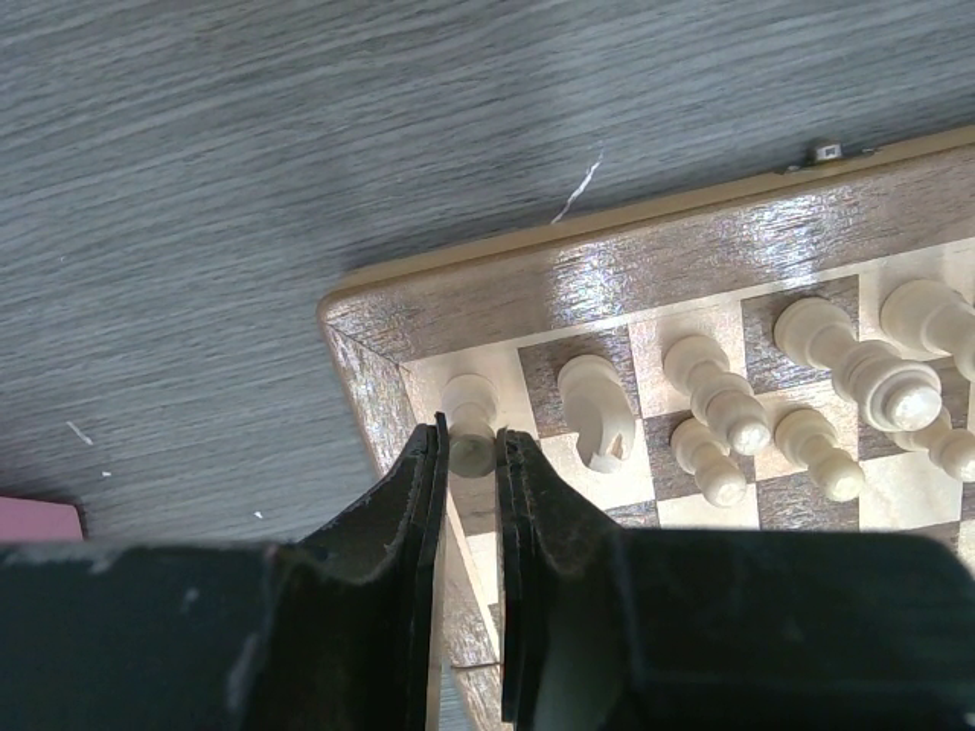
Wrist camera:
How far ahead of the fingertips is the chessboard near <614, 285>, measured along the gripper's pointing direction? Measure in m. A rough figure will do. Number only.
0.03
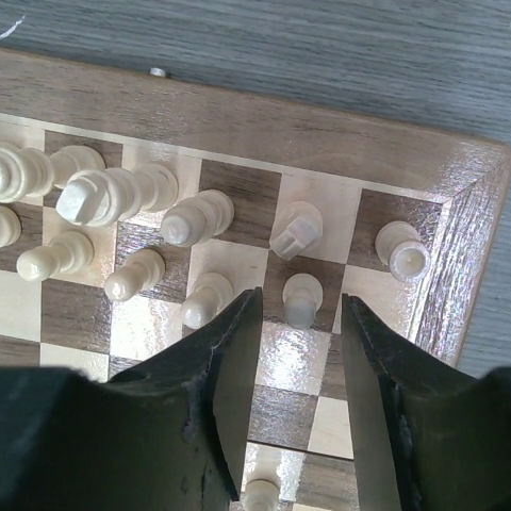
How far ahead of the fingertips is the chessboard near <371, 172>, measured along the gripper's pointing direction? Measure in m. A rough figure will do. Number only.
0.04
